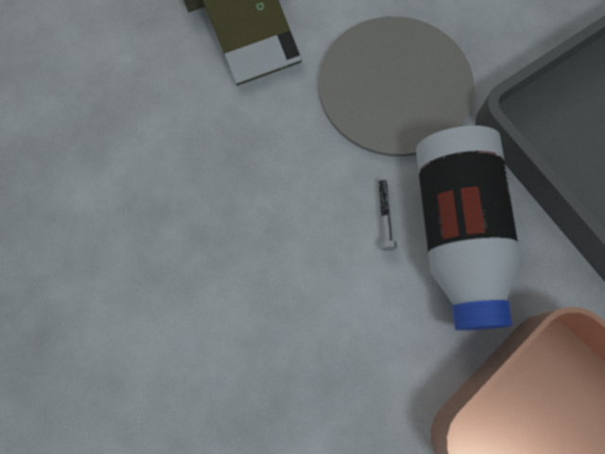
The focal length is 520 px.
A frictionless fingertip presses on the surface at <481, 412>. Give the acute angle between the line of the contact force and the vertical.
0°.
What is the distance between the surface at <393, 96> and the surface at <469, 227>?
11.5 centimetres.
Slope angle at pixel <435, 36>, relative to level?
0°.
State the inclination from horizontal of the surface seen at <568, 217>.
90°.
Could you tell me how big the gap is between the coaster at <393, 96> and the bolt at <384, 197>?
1.9 centimetres.
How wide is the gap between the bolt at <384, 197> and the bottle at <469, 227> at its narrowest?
1.9 centimetres.
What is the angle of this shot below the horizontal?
74°.
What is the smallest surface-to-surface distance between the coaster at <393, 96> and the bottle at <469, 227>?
0.6 centimetres.
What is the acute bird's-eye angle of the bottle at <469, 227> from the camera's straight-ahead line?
0°.
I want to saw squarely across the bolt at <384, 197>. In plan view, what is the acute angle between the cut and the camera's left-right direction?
0°.
